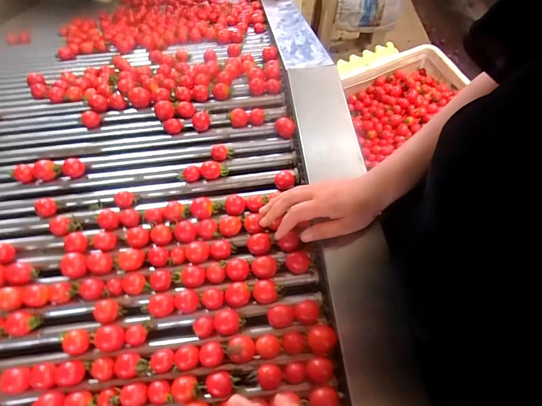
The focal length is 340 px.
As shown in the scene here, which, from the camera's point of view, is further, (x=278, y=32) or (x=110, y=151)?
(x=278, y=32)

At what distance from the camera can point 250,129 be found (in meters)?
0.561

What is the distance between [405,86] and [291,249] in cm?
78.3

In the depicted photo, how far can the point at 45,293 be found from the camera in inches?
17.24

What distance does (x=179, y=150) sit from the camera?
21.62 inches

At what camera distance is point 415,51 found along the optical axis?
102.7 centimetres

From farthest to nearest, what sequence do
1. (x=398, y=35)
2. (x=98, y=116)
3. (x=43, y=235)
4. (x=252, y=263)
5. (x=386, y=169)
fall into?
(x=398, y=35)
(x=98, y=116)
(x=43, y=235)
(x=252, y=263)
(x=386, y=169)

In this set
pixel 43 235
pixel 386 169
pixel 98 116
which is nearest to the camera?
pixel 386 169

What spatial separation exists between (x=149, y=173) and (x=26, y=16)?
3.324ft

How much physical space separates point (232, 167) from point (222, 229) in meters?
0.110

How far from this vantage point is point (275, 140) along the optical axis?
549 millimetres

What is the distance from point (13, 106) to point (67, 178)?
21.4cm

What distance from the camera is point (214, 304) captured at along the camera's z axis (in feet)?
1.409

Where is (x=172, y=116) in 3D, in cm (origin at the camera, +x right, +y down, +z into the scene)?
(-16.0, -14.2, 56.7)

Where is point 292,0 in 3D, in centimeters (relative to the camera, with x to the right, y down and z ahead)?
(6.5, -60.7, 102.9)

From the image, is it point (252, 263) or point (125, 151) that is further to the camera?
point (125, 151)

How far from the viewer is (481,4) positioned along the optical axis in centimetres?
176.4

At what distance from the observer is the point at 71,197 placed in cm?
51.3

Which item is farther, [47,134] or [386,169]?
[47,134]

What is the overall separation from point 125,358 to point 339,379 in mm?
248

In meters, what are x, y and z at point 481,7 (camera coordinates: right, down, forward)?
(1.094, -1.017, 1.762)

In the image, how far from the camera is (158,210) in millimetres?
494

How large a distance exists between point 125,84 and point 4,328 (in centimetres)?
40.1
